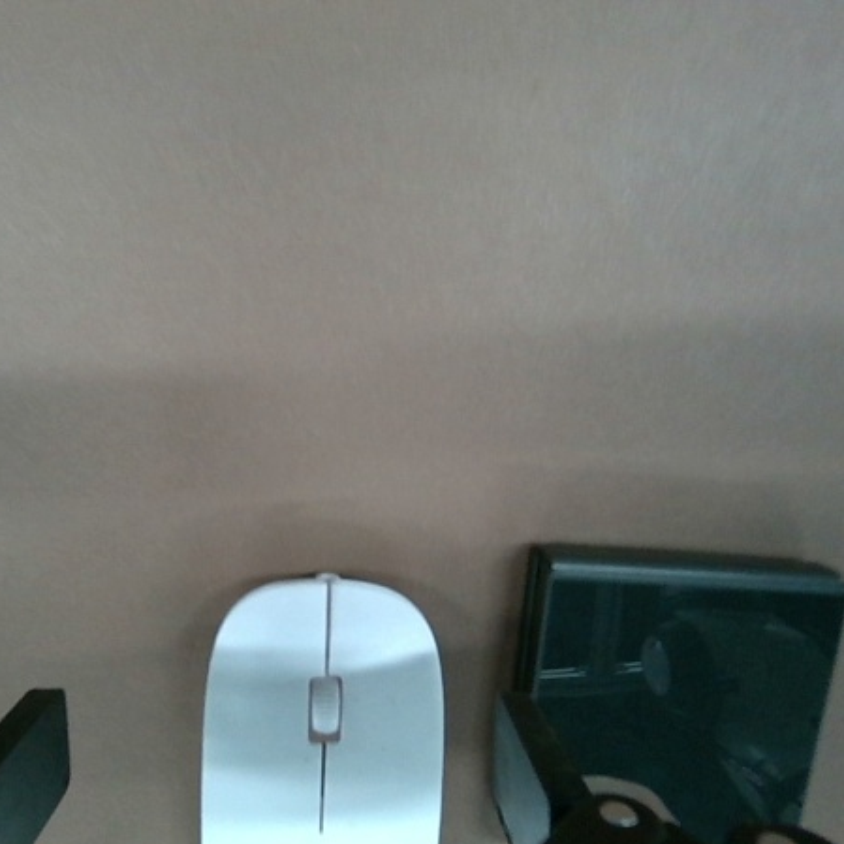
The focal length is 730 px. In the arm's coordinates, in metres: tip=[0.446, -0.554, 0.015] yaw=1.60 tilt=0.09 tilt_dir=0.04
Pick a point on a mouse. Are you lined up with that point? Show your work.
Mouse: at (324, 690)
Spot straight below the gripper: (282, 733)
Offset right in the picture: about 0.009 m
Offset up in the picture: about 0.010 m
Picture right, in the arm's axes = (cos(yaw), sin(yaw)) = (cos(1.60), sin(1.60)) = (-0.029, 1.000)
Picture up, in the arm's axes = (-sin(yaw), cos(yaw)) = (-1.000, -0.029)
Move = offset right * picture right + offset up * picture up = 0.009 * (-0.029, 1.000) + 0.010 * (-1.000, -0.029) = (-0.010, 0.009) m
New position = tip + move = (0.446, -0.554) + (-0.010, 0.009) = (0.436, -0.545) m
Length of the move = sqrt((-0.010)^2 + 0.009^2) = 0.013 m
Lined up (within 0.02 m)? 0.013 < 0.02, so yes
